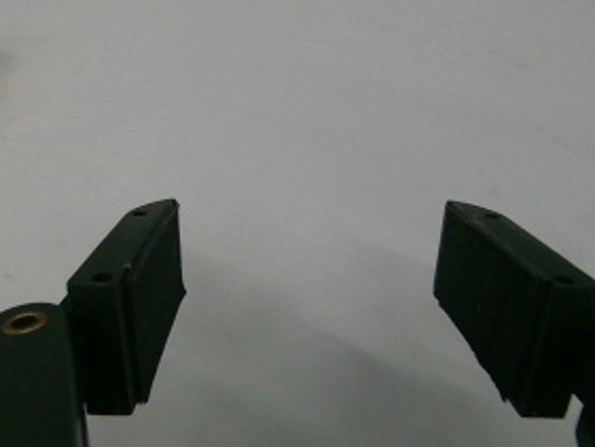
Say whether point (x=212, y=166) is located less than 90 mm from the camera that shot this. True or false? False
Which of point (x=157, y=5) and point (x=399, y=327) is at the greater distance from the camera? point (x=157, y=5)
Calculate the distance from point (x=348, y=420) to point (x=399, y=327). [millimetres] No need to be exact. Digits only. 34
